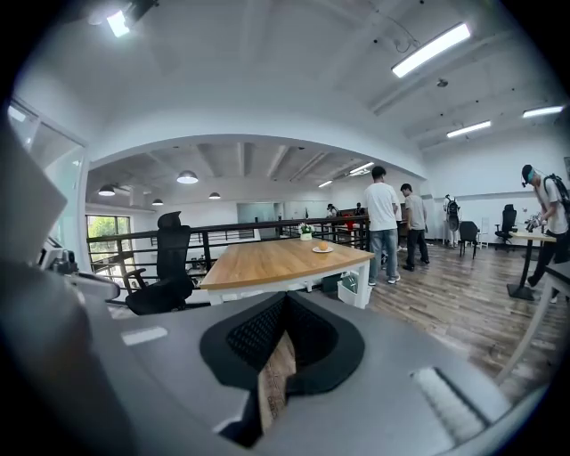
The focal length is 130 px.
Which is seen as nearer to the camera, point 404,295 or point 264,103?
point 404,295

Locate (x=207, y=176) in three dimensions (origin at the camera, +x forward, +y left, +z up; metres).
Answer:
(5.633, 3.755, 2.295)

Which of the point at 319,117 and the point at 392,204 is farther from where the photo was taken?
the point at 319,117

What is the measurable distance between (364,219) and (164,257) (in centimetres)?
290.9

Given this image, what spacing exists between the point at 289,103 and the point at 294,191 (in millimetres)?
4957

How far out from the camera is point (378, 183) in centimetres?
163.7

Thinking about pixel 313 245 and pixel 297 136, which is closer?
pixel 313 245

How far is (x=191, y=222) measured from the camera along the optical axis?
5.508 metres

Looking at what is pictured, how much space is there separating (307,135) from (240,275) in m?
2.021

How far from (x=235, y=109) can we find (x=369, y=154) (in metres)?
2.382

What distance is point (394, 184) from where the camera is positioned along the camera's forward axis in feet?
13.846

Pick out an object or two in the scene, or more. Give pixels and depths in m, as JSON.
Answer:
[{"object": "small potted plant", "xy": [305, 232], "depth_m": 1.450}, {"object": "plate", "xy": [321, 249], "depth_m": 0.968}]

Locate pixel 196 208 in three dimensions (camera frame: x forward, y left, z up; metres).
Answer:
(5.559, 4.187, 0.761)

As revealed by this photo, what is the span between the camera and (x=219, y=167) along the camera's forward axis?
557.0cm

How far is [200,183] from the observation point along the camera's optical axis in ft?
18.266

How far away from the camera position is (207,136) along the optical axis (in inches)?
54.88

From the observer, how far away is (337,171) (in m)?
5.876

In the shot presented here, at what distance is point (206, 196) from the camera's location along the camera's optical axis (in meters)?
5.675
